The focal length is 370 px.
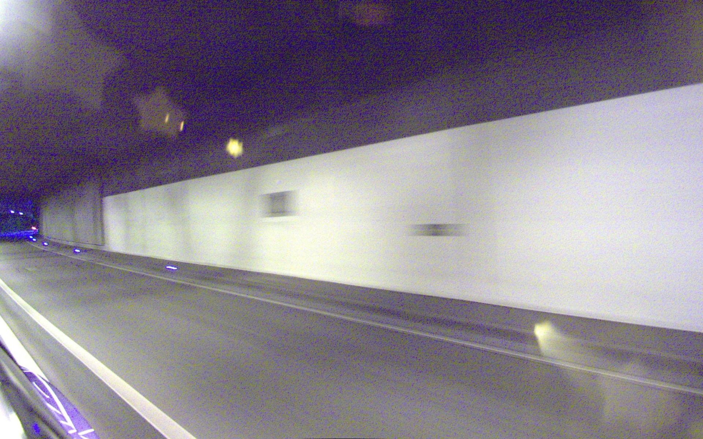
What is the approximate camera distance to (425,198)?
6.21 m

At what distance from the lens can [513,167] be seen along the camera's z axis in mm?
5280

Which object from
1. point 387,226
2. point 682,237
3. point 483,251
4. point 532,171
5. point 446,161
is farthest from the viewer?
point 387,226

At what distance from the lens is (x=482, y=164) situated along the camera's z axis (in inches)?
219

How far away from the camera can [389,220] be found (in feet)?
22.1

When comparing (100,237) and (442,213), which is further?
(100,237)

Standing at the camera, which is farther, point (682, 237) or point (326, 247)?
point (326, 247)

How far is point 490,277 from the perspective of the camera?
5.49m

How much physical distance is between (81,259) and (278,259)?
45.0 feet

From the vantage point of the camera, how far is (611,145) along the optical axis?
14.9ft

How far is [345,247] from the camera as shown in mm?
7516

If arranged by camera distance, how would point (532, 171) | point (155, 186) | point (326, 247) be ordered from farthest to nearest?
point (155, 186)
point (326, 247)
point (532, 171)

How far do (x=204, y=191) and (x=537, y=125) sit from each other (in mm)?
9378

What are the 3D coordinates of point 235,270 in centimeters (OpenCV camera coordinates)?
(-312, 143, 1029)

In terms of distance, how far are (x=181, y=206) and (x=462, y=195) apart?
32.6 ft

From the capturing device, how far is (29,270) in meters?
13.0

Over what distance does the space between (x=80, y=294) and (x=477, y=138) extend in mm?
8774

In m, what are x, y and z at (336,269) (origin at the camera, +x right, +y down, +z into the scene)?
(-0.20, 1.05, 7.63)

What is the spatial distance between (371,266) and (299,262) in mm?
2126

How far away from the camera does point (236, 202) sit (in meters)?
10.2

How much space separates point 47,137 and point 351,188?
532 inches

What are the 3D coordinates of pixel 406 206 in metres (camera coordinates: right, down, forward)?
(1.07, -0.21, 6.49)

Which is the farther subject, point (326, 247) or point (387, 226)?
point (326, 247)
